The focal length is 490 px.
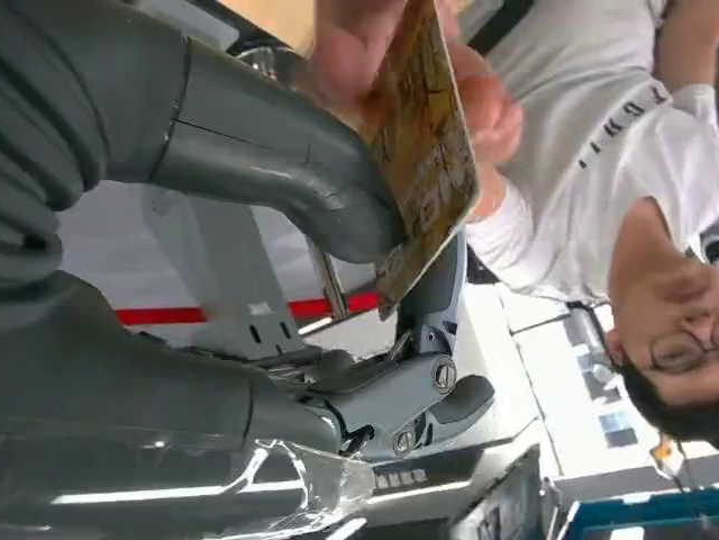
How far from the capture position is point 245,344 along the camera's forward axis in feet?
3.755

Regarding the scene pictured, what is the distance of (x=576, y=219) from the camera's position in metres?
0.669

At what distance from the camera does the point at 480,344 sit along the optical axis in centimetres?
546.8

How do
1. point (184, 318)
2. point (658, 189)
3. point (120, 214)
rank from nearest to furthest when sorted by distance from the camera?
point (658, 189), point (184, 318), point (120, 214)

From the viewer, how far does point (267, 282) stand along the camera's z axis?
1298 millimetres

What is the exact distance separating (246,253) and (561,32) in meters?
0.892

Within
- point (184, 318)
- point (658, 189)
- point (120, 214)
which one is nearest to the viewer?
point (658, 189)

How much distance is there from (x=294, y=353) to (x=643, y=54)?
0.955 m

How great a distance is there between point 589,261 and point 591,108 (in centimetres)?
22.1

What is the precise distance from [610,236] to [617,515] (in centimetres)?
334.3

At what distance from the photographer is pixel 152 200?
4.372 feet

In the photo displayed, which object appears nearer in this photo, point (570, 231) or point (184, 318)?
point (570, 231)

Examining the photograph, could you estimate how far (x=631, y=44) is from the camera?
2.274 feet

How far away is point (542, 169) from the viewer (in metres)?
0.690

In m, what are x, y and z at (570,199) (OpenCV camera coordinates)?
(0.302, -0.101, 0.675)

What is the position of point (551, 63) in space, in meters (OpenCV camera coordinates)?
(0.287, -0.308, 0.705)

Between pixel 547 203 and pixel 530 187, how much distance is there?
3.6cm

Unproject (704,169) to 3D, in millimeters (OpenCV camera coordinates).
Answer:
(495, -144, 657)

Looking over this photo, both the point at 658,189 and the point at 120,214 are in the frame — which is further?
the point at 120,214

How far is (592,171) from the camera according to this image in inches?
26.26

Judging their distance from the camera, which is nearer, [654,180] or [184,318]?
[654,180]

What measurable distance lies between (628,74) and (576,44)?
0.091 meters

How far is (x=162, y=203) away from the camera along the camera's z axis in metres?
1.304
